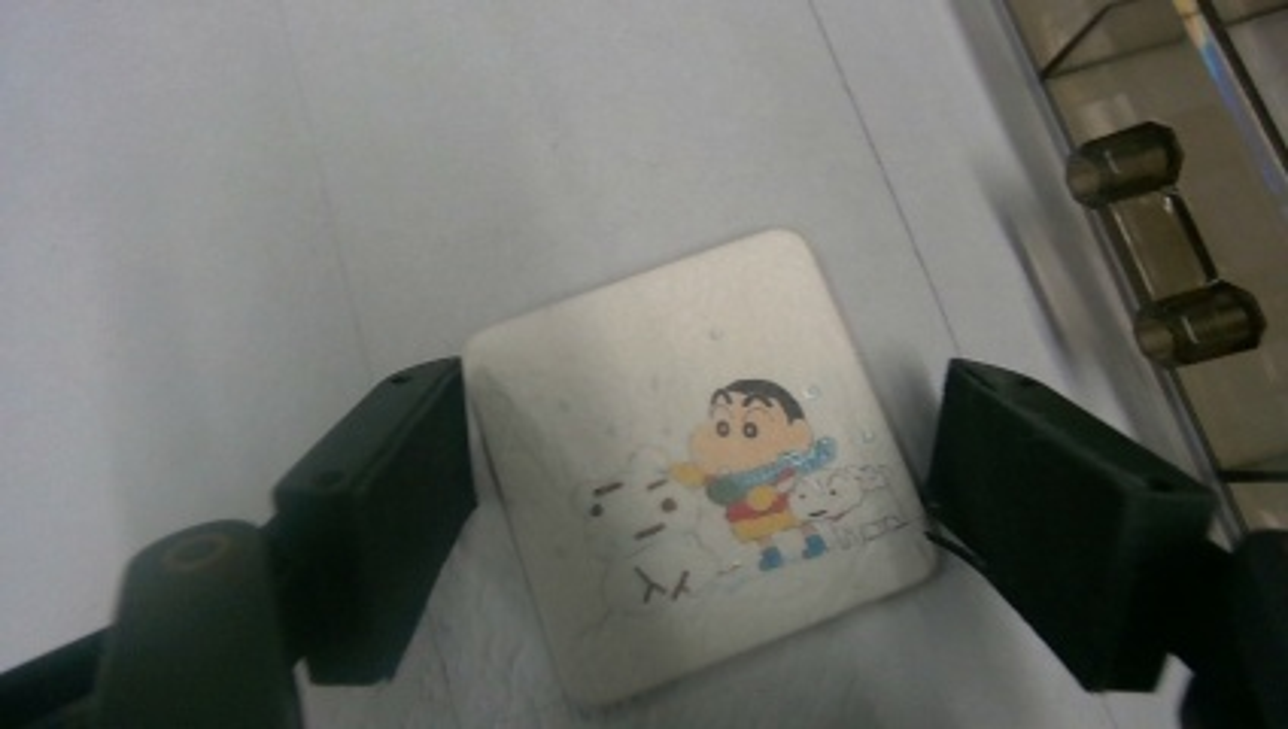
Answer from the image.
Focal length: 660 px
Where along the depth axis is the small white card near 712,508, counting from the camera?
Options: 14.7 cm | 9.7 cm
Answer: 9.7 cm
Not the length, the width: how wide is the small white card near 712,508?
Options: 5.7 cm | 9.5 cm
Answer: 5.7 cm
